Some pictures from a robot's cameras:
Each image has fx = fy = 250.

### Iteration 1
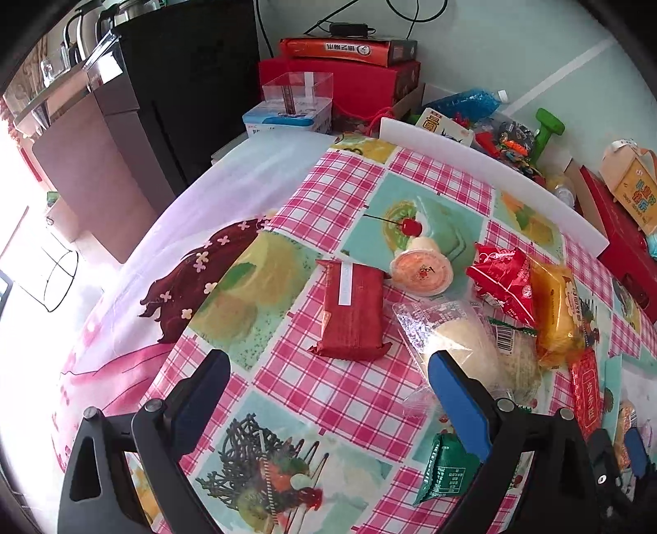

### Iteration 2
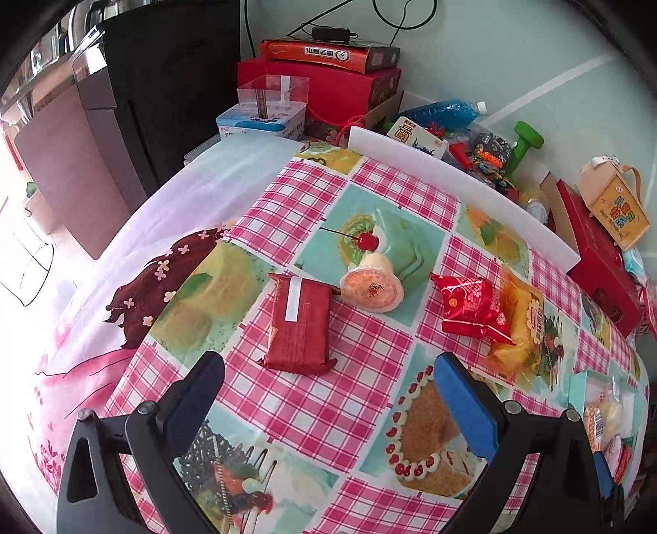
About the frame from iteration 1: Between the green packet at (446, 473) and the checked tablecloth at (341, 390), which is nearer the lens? the green packet
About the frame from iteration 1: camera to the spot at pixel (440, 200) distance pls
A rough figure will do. 24 cm
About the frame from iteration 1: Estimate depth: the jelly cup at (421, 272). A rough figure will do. 18 cm
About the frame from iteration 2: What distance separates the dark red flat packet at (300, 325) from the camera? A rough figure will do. 17 cm
